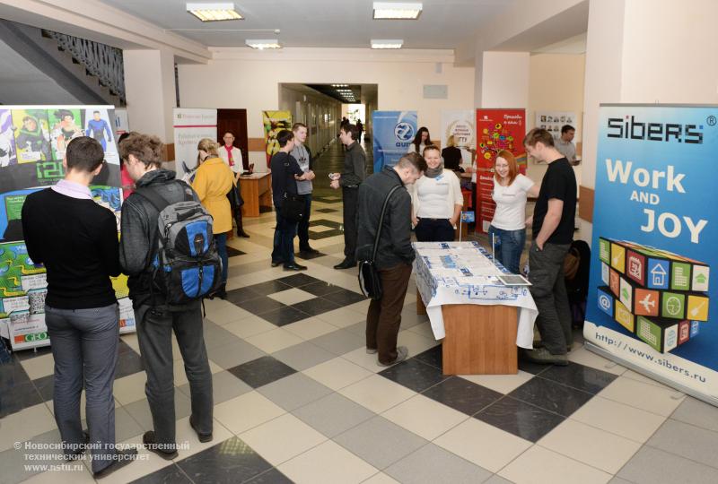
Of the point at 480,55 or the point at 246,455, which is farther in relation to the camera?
the point at 480,55

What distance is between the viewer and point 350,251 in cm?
659

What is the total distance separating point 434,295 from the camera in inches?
144

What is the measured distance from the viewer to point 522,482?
8.55ft

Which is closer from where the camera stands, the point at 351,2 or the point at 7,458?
the point at 7,458

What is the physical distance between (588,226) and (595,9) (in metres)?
1.90

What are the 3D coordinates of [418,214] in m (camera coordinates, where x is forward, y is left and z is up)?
(4.96, -0.55, 0.25)

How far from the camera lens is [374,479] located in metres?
2.66

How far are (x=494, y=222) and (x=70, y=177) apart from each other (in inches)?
131

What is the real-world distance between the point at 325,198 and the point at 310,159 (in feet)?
18.2

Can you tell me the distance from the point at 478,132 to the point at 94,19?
17.7 ft

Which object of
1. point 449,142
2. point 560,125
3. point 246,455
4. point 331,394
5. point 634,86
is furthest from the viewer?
point 560,125

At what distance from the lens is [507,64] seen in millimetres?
8977

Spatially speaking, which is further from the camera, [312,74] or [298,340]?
[312,74]

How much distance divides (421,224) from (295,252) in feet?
9.61

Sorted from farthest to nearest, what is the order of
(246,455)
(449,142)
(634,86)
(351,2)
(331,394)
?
(449,142) > (351,2) > (634,86) > (331,394) > (246,455)

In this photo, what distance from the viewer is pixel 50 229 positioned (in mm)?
2500

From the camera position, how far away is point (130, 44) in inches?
344

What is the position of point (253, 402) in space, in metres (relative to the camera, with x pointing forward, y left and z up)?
(3.45, 0.67, -1.03)

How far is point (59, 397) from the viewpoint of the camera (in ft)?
9.05

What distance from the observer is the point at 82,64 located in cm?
930

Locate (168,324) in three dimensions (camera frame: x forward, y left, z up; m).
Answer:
(2.72, 0.96, -0.42)

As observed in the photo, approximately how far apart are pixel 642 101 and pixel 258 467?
3.87m
